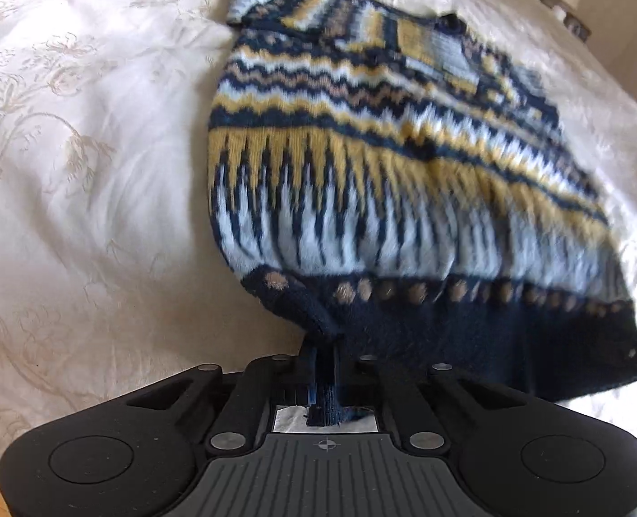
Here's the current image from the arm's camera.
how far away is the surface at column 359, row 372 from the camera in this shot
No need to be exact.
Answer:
10 centimeters.
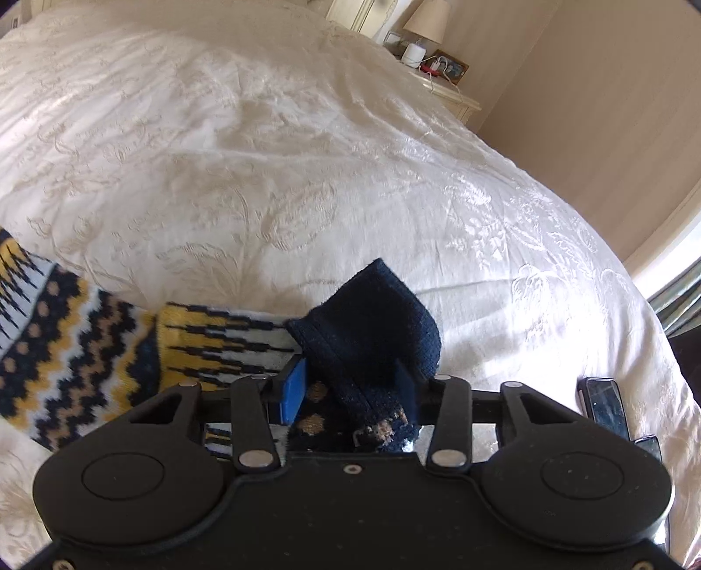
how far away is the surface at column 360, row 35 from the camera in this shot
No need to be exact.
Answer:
103 centimeters.
